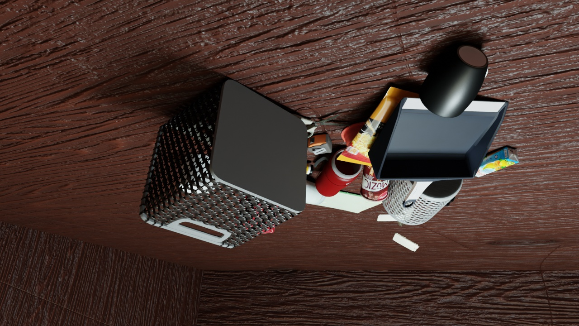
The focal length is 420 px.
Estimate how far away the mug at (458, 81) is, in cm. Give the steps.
Edge pixels: (478, 48), (431, 112)
True size parallel to the image plane: about 13.0 cm
Apparent size = sqrt((478 - 431)^2 + (112 - 48)^2) = 79 px
Depth = focal length * true size / apparent size = 420 * 13.0 / 79 = 69.1 cm
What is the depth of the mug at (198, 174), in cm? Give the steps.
Edge pixels: (197, 154), (197, 194)
True size parallel to the image plane: about 11.4 cm
Apparent size = 194 - 154 = 40 px
Depth = focal length * true size / apparent size = 420 * 11.4 / 40 = 119.7 cm
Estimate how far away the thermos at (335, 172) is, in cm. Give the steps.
Edge pixels: (352, 162), (323, 195)
True size parallel to the image plane: about 11.8 cm
Apparent size = sqrt((352 - 323)^2 + (195 - 162)^2) = 44 px
Depth = focal length * true size / apparent size = 420 * 11.8 / 44 = 112.6 cm
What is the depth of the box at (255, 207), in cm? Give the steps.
Edge pixels: (252, 196), (273, 233)
True size parallel to the image plane: about 13.6 cm
Apparent size = sqrt((273 - 252)^2 + (233 - 196)^2) = 43 px
Depth = focal length * true size / apparent size = 420 * 13.6 / 43 = 132.8 cm
